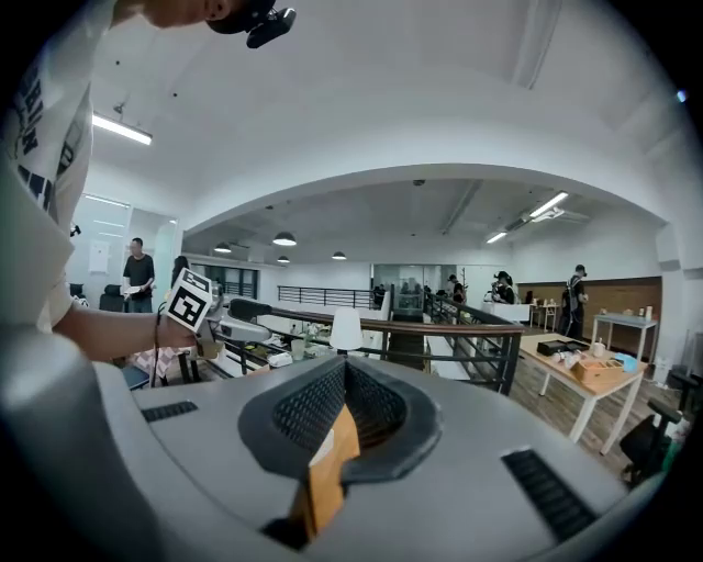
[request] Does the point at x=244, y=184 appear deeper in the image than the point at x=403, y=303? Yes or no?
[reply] no
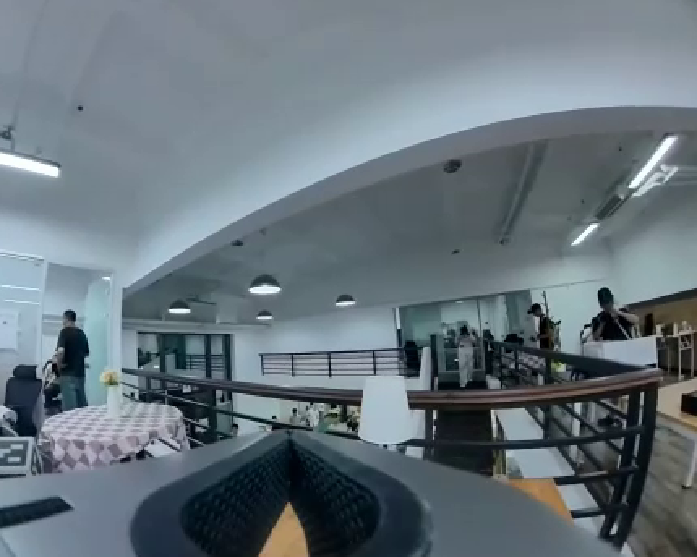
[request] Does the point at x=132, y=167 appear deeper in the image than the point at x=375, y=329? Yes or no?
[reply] no
